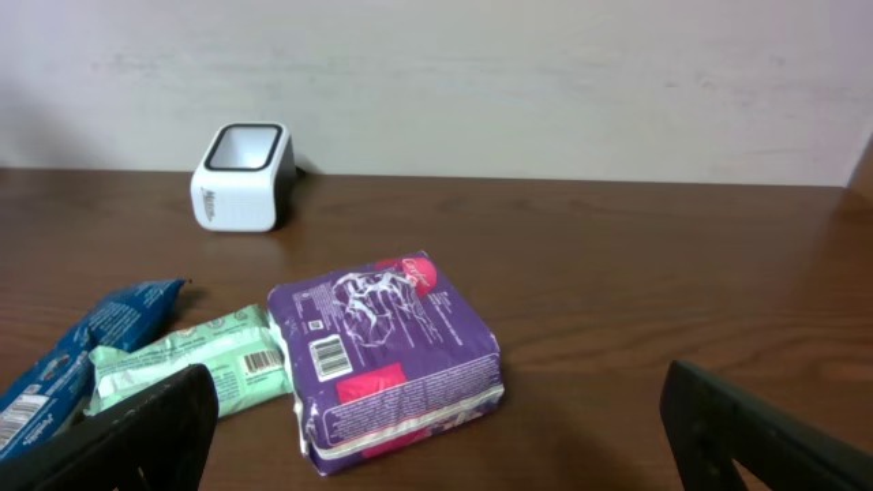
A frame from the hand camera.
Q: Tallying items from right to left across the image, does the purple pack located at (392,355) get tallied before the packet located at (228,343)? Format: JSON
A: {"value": "yes"}
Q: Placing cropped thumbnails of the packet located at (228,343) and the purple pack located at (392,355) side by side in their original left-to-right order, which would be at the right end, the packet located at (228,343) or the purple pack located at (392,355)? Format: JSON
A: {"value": "the purple pack"}
